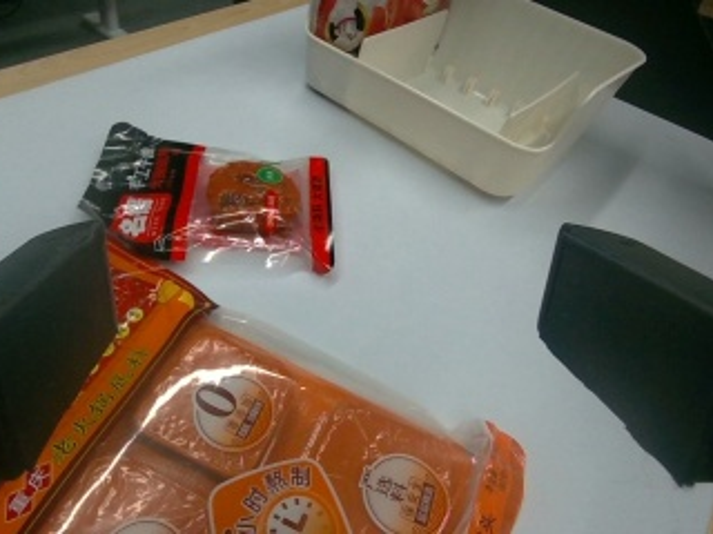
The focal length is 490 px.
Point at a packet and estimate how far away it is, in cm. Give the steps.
Location: (179, 194)
Endpoints: (93, 182), (330, 224)
Apparent size = √((330 - 93)² + (224 - 182)²) = 241 px
Physical size ≈ 15.4 cm
Distance = focal length · physical size / apparent size = 490 · 15.4 / 241 = 31.3 cm
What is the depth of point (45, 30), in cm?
173.5
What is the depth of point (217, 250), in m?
0.292
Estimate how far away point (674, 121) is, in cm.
50.4
